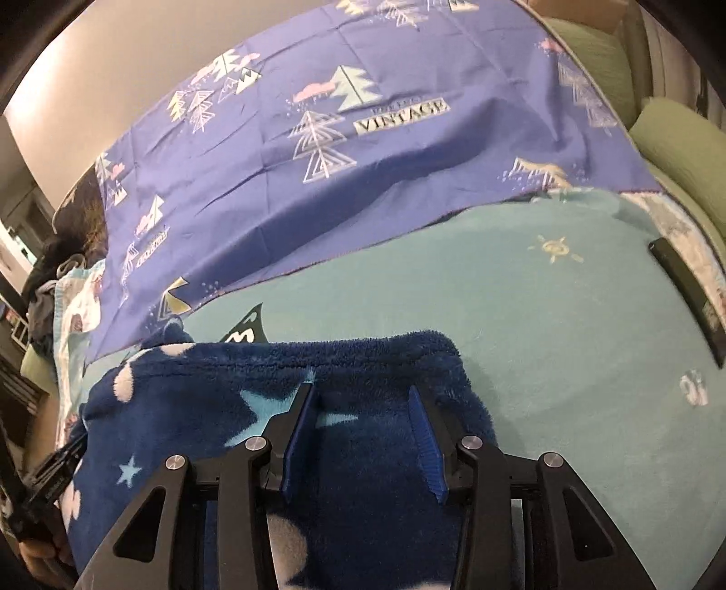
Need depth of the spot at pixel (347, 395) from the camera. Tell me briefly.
0.117 metres, roughly.
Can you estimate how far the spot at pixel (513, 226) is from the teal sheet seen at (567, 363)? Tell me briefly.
Roughly 0.145 metres.
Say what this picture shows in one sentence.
A gripper with two dark jaws is at a navy fleece with stars on it, on a bed with a teal sheet and a purple tree-print cloth.
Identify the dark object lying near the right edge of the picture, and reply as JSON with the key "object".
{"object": "long, thin black object that looks like a remote control"}
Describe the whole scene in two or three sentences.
A bed is covered by a teal sheet, with a purple cloth printed with trees and the word "VINTAGE" across its far part. In front, a black gripper with blue pads is at a navy fleece that has light blue stars and pale spots. Green cushions are at the upper right, and a hand with another black device is at the lower left.
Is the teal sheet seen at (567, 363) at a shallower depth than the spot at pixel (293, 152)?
Yes.
